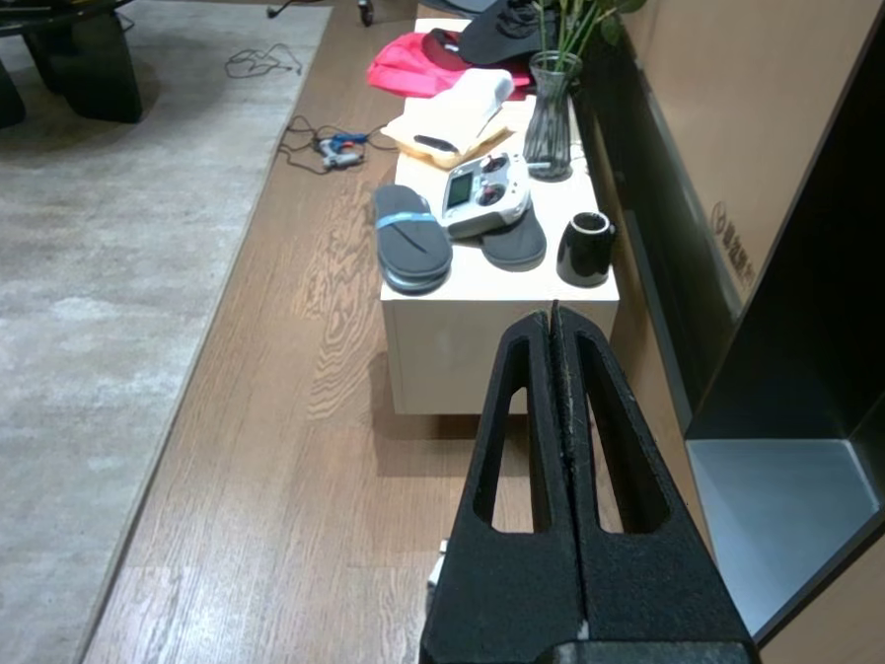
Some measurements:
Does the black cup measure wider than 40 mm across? Yes.
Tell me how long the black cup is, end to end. About 117 mm.
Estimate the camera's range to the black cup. About 992 mm.
